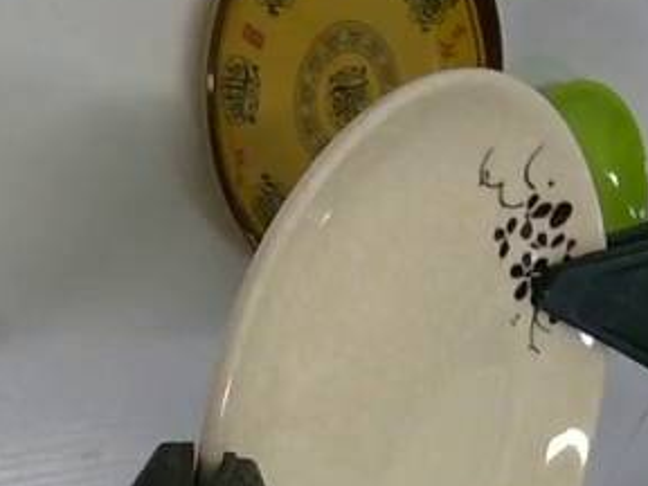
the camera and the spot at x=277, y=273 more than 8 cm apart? Yes
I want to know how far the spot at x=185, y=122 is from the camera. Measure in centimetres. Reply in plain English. Seen from the camera, the spot at x=185, y=122 lies at a depth of 29.7 cm.
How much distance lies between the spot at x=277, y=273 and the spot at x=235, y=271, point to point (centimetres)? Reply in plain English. The distance of the spot at x=277, y=273 from the spot at x=235, y=271 is about 17.0 cm.
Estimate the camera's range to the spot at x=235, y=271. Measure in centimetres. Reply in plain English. The spot at x=235, y=271 lies at roughly 31.9 cm from the camera.
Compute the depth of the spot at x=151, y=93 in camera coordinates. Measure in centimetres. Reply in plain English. Seen from the camera, the spot at x=151, y=93 lies at a depth of 28.7 cm.
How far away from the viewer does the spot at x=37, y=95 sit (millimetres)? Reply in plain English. The depth of the spot at x=37, y=95 is 260 mm.
